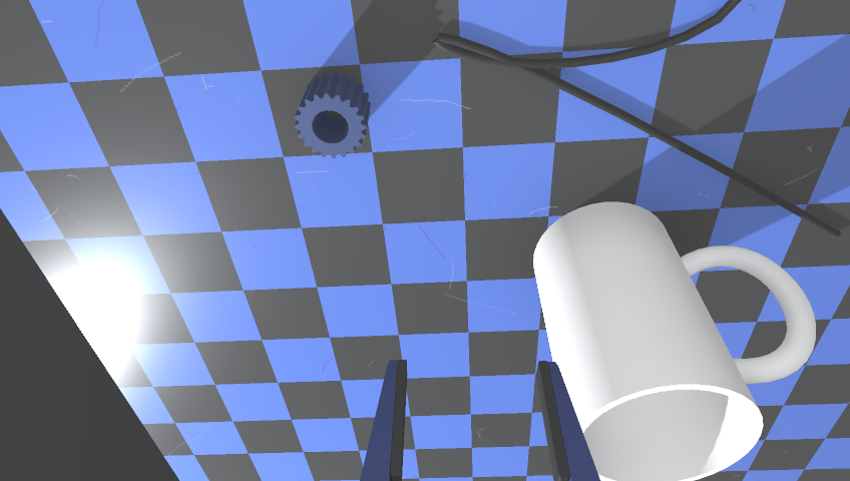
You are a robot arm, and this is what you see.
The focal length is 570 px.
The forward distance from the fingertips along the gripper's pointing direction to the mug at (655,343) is 5.2 cm.
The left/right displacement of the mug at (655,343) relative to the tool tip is 7.4 cm right.
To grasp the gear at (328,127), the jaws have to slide left.
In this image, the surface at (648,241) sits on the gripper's right.
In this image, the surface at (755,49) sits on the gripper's right.
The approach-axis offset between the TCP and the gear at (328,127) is 13.2 cm.
